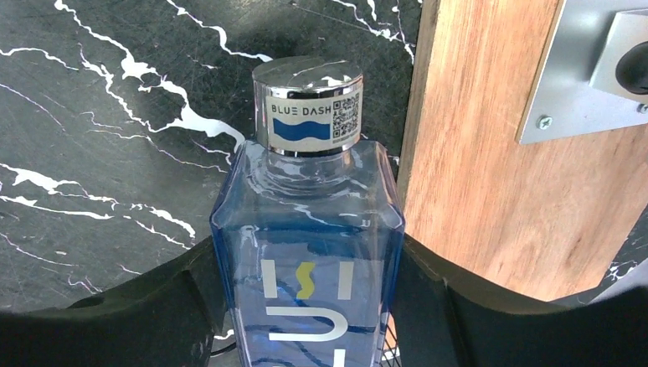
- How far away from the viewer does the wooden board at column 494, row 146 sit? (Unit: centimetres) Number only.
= 20.4
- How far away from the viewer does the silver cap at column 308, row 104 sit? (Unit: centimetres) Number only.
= 9.9
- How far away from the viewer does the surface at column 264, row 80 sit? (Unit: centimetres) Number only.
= 10.2
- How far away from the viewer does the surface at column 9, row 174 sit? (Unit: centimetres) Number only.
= 14.6
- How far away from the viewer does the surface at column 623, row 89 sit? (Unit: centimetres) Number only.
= 17.2
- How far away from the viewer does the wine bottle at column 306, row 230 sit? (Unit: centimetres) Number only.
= 10.2
